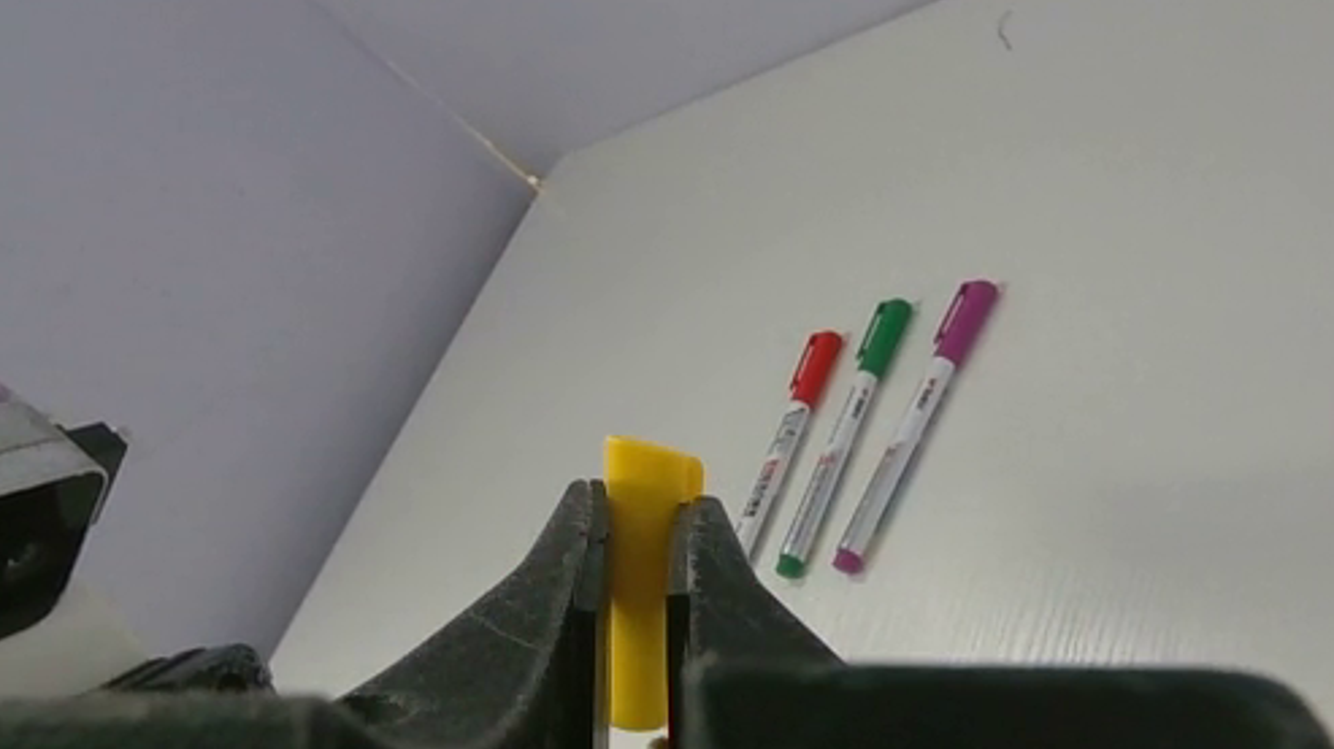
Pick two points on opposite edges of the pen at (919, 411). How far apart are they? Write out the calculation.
True size ≈ 14.0 cm
Edges: (841, 569), (984, 281)
Size in pixels = sqrt((984 - 841)^2 + (569 - 281)^2) = 322 px
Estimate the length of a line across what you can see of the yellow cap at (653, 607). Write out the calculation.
True size ≈ 3.8 cm
Edges: (653, 444), (653, 728)
Size in pixels = 728 - 444 = 284 px
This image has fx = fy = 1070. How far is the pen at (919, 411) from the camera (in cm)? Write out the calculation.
Distance = focal length * true size / size in pixels = 1070 * 14.0 / 322 = 46.5 cm
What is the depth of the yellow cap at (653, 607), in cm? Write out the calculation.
Distance = focal length * true size / size in pixels = 1070 * 3.8 / 284 = 14.3 cm
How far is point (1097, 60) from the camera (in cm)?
50.7
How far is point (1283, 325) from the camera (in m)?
0.357
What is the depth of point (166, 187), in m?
0.793
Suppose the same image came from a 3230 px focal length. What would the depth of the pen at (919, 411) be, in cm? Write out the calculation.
Distance = focal length * true size / size in pixels = 3230 * 14.0 / 322 = 140.4 cm
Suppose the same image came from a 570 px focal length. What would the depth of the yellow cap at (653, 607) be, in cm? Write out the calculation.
Distance = focal length * true size / size in pixels = 570 * 3.8 / 284 = 7.6 cm
